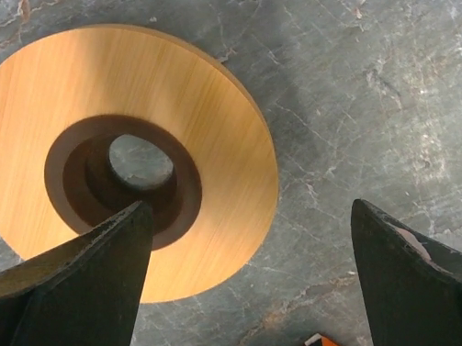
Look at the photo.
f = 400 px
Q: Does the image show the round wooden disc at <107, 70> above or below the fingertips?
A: above
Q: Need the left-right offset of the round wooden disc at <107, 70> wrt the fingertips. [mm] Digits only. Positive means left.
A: 48
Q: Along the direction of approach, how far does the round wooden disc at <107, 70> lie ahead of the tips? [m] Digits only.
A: 0.028
